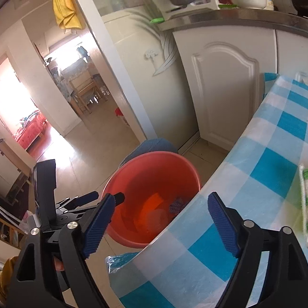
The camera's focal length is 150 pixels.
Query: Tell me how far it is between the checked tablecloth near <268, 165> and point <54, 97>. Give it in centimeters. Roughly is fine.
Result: 253 cm
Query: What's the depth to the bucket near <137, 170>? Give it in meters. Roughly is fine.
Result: 0.37 m
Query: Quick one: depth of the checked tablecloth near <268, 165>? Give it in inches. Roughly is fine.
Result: 6 in
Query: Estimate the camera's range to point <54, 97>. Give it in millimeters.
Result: 1778 mm
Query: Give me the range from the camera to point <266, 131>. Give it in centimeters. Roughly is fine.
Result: 17 cm
